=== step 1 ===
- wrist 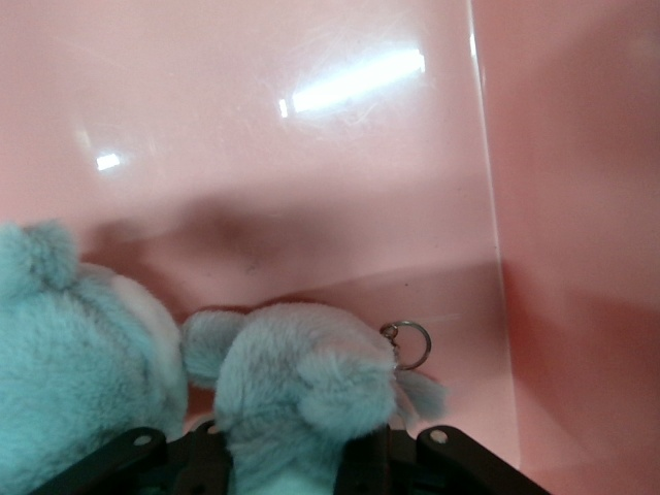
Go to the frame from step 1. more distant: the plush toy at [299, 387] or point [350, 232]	point [350, 232]
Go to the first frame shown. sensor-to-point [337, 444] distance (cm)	11
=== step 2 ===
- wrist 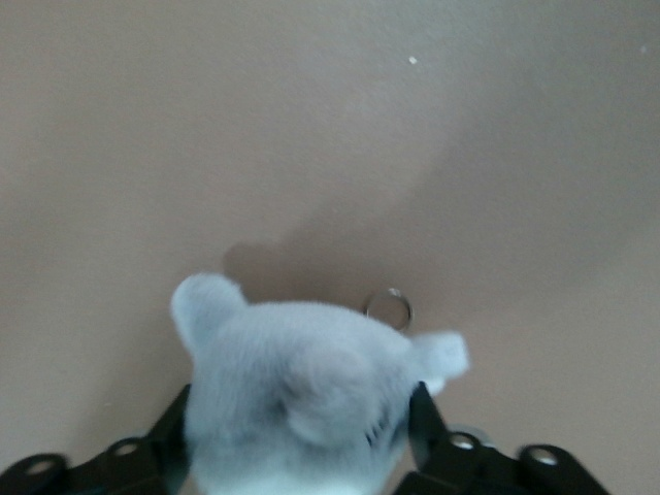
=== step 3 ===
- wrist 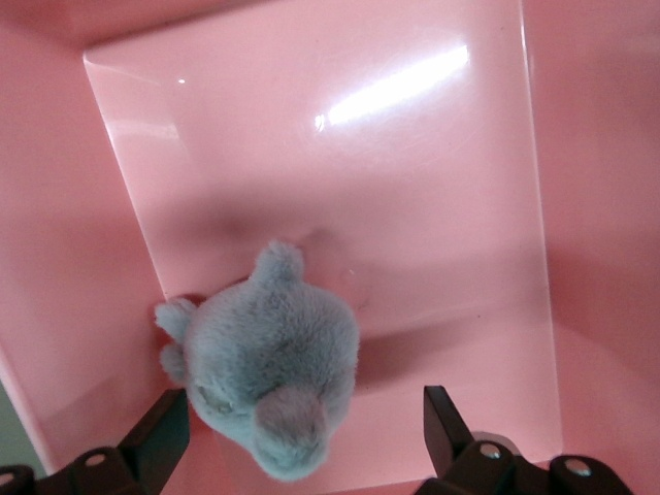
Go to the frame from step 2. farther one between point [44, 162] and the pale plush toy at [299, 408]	point [44, 162]
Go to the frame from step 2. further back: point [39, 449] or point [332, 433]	point [39, 449]
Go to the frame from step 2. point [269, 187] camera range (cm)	19
